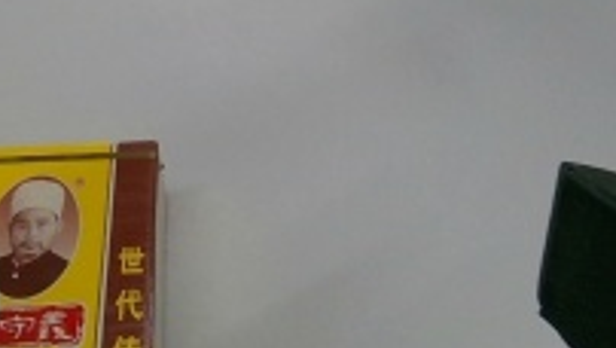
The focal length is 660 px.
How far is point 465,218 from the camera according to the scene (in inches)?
7.42

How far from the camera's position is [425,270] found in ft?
0.58

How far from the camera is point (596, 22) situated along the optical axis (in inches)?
9.59

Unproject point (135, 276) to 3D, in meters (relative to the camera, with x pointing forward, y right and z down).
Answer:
(0.143, -0.038, 0.023)

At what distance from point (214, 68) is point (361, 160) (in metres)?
0.06

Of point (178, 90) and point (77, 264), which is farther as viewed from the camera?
point (178, 90)

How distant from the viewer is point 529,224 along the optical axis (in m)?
0.19

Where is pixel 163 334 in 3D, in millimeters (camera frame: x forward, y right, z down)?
(157, -35, 39)

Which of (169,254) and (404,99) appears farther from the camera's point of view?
(404,99)

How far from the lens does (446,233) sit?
0.18m

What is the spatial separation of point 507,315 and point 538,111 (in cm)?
7.2

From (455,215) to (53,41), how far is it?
0.469 feet

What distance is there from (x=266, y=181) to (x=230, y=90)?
0.04 m

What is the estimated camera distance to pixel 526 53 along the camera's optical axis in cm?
23.1

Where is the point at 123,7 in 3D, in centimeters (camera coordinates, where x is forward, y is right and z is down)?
(23.2, -6.7, -6.1)

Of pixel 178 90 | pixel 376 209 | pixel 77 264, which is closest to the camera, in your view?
pixel 77 264

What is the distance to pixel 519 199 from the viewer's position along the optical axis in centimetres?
19.4

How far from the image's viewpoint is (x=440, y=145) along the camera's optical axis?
204mm

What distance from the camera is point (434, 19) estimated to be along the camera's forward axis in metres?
0.24

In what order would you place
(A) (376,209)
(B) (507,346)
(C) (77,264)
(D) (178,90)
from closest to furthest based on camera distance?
(C) (77,264) < (B) (507,346) < (A) (376,209) < (D) (178,90)

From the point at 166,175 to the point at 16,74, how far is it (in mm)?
68

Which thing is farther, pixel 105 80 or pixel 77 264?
pixel 105 80

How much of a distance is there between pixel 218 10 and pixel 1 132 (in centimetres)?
8.8
